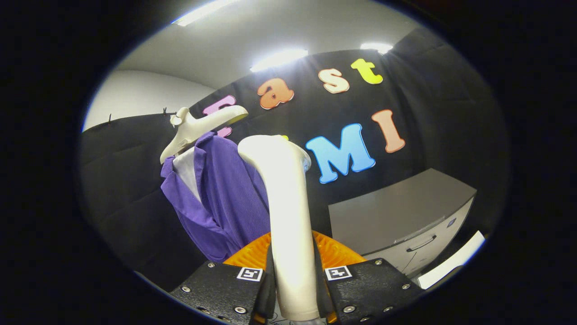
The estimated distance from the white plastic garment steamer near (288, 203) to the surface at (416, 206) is 47 cm.
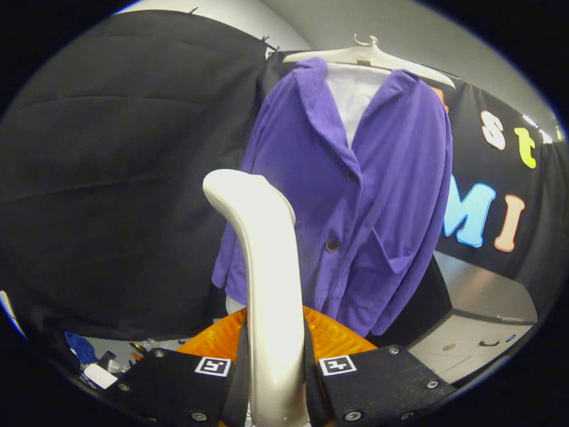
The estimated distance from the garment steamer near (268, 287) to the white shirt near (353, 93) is 37 cm.
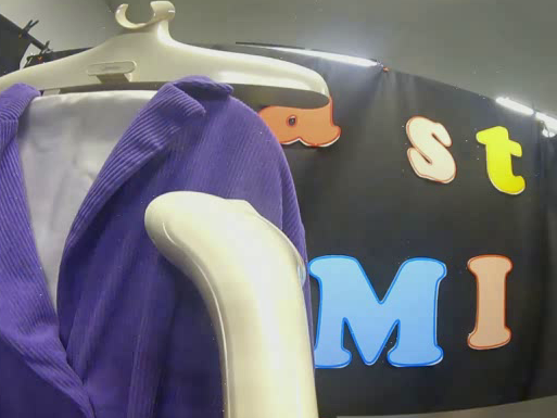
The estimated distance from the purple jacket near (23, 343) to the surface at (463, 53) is 204 cm.
